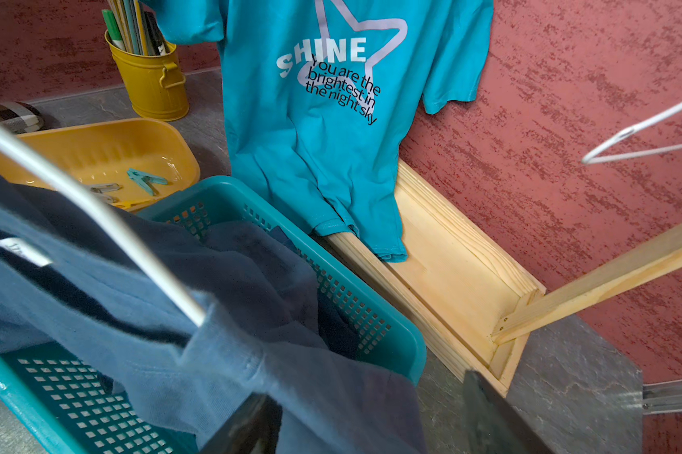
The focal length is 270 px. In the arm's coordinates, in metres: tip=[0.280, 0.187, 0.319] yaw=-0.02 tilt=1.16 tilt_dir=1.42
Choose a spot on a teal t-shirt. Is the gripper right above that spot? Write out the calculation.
Teal t-shirt: at (330, 67)
Where the gripper would land: (294, 445)
Gap right in the picture ≈ -0.044 m (measured parallel to the ground, though from here the point appears right of the landing spot)
Gap up in the picture ≈ 0.439 m
Picture right, in the arm's axes = (cos(yaw), sin(yaw)) = (cos(-0.02), sin(-0.02)) = (1.000, -0.020)
Picture up, in the arm's axes = (-sin(yaw), cos(yaw)) = (0.020, 1.000)
Move = gap right * picture right + gap up * picture up = -0.044 * (1.000, -0.020) + 0.439 * (0.020, 1.000) = (-0.035, 0.440) m
Goal = tip + move = (0.280, 0.187) + (-0.035, 0.440) = (0.245, 0.627) m
Distance to move = sqrt((-0.035)^2 + 0.440^2) = 0.441 m
Lined up (within 0.02 m)? 0.441 >= 0.02, so no
